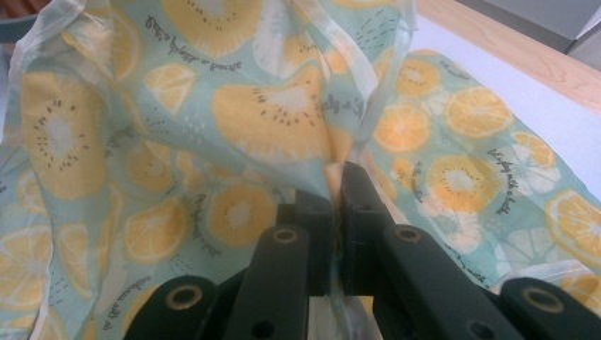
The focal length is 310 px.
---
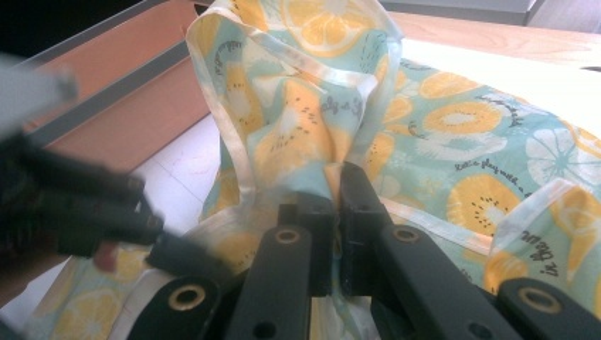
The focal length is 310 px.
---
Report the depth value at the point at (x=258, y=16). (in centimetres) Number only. 13.3
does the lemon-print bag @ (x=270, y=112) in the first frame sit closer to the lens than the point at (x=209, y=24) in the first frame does yes
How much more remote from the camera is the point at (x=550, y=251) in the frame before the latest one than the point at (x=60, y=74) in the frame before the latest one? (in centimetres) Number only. 5.6
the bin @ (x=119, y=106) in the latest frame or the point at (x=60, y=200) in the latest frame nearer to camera point at (x=60, y=200) in the latest frame
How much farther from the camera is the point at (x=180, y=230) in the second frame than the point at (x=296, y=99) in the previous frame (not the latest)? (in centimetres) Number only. 16.1
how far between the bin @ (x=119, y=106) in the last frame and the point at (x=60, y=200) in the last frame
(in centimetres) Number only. 17.6
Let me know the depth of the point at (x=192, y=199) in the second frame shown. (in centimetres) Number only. 27.8
